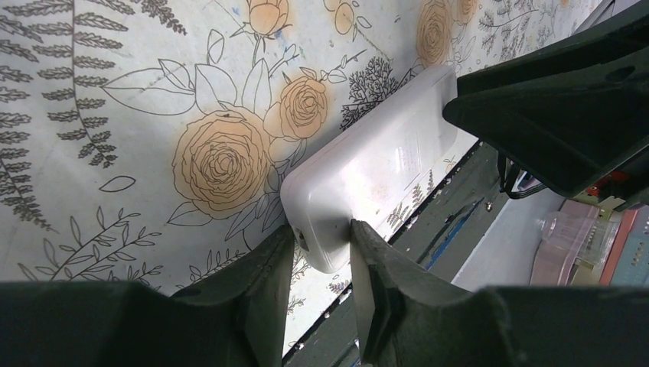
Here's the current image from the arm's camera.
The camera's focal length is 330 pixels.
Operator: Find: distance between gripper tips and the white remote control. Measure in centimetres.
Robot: 2.7
